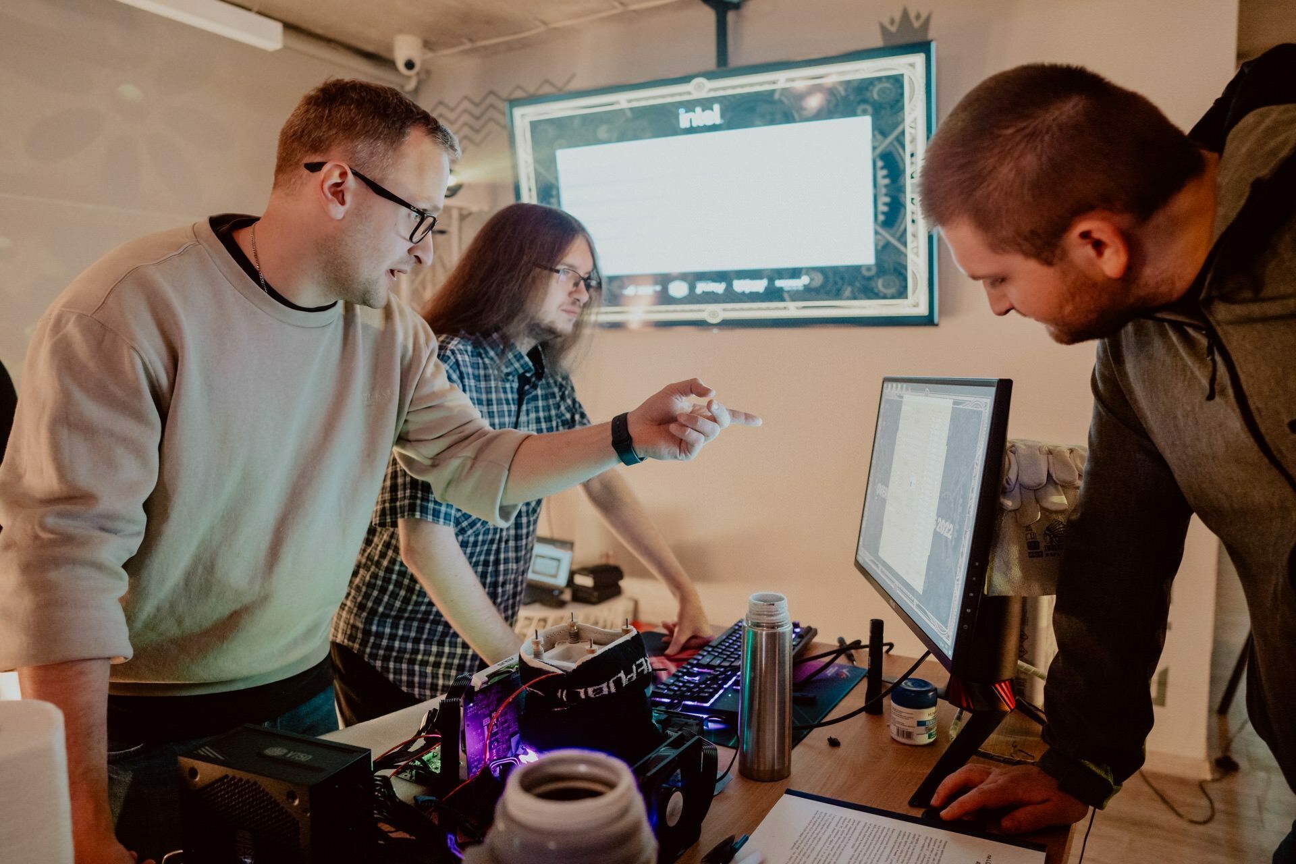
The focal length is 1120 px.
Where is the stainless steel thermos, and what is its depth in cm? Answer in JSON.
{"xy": [766, 689], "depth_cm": 120.7}
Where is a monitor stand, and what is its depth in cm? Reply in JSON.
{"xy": [971, 730], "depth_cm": 128.9}
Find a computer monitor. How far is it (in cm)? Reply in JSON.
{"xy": [945, 541], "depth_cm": 123.8}
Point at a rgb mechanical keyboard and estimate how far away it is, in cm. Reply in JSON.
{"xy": [717, 675], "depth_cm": 150.4}
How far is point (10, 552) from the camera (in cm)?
110.8
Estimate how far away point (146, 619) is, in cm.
129.6
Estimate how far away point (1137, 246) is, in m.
1.082
